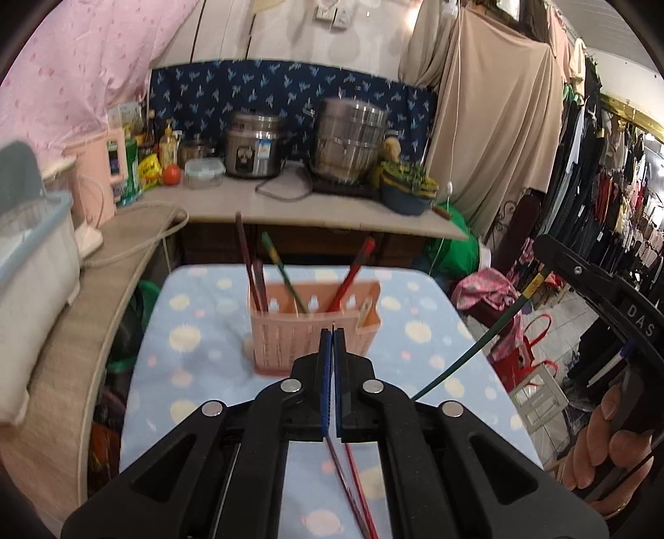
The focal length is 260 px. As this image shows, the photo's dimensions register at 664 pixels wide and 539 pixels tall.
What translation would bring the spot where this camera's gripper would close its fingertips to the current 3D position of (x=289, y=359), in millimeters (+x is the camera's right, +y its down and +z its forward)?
(-63, 96, 219)

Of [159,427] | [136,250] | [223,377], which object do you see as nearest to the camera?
[159,427]

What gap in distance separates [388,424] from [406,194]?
903mm

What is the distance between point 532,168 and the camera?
1018 mm

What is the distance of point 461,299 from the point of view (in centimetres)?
109.4

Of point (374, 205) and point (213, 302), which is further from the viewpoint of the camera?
point (374, 205)

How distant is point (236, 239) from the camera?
2.824 ft

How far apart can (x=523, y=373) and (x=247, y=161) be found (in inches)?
60.77

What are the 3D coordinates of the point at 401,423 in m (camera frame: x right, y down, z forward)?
(0.019, 0.043, 0.060)

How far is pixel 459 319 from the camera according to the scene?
1.824 ft

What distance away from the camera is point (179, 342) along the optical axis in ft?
1.23

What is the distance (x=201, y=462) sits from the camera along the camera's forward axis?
1.69 inches

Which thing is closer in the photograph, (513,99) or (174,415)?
(174,415)

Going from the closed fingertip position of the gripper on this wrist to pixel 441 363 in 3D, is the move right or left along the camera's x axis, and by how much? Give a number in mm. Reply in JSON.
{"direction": "right", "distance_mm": 211}

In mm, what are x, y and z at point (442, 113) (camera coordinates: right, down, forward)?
(542, -771, 1009)

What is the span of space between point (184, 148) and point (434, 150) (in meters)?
1.19

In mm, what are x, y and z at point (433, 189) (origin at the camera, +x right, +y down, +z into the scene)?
(380, -301, 884)

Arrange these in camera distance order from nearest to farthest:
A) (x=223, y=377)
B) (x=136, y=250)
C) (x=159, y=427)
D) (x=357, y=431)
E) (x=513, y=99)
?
(x=357, y=431)
(x=159, y=427)
(x=223, y=377)
(x=136, y=250)
(x=513, y=99)

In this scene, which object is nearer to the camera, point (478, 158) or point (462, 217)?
point (478, 158)

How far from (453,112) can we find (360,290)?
116.0 centimetres

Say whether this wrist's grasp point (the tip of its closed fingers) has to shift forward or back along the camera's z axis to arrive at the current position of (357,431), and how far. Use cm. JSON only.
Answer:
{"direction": "back", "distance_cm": 6.6}

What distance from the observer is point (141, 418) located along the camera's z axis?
24.5cm

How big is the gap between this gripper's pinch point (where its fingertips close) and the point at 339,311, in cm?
23.7

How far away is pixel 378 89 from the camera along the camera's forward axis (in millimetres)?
1017

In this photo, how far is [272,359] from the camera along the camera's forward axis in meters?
0.34

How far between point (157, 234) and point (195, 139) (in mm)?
684

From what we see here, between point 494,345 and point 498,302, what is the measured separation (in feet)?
0.91
